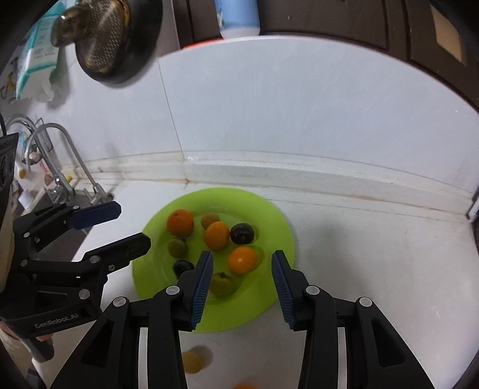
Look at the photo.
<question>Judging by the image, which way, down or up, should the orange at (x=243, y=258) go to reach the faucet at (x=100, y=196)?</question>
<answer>up</answer>
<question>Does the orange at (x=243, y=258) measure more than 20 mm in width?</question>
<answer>yes</answer>
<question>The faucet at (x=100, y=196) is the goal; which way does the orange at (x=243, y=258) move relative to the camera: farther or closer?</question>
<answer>farther</answer>
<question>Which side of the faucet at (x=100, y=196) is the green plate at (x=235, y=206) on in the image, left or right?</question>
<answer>right</answer>
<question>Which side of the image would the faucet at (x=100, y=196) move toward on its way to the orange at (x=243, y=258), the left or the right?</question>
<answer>right</answer>
